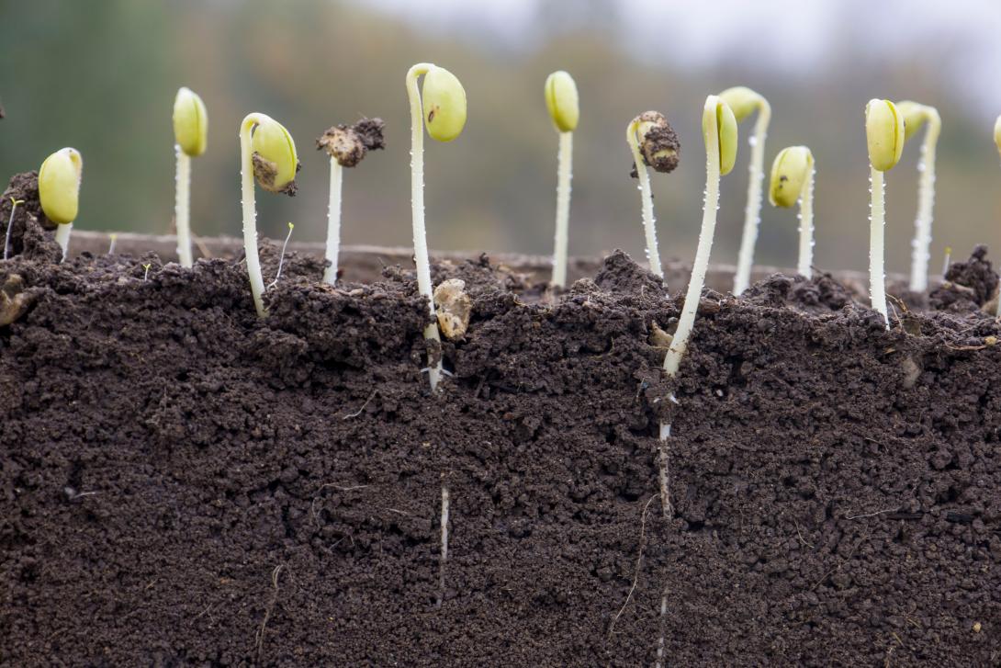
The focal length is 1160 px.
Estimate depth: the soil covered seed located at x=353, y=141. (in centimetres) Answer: Approximately 19.8 cm.
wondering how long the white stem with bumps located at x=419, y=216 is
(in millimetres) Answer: I'd say 51 mm.
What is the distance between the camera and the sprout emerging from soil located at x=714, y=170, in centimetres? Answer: Looks like 18.4 cm.
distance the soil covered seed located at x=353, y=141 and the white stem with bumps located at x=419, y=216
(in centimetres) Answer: That's roughly 2.1 cm.
